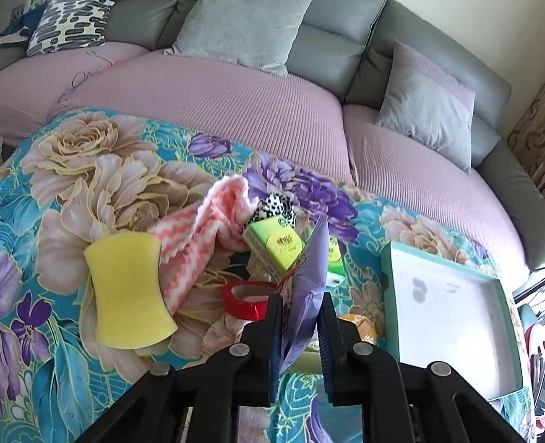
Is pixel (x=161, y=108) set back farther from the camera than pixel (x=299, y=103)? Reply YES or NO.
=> NO
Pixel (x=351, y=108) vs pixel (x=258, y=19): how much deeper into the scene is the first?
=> roughly 20.5 centimetres
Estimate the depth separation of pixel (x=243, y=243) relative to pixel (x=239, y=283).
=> roughly 4.7 centimetres
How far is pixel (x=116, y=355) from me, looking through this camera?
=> roughly 18.1 centimetres
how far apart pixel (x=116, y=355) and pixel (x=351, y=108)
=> roughly 94.7 centimetres
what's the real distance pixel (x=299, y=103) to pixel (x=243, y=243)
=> roughly 46.4 centimetres
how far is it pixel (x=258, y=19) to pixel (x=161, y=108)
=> roughly 48.9 centimetres
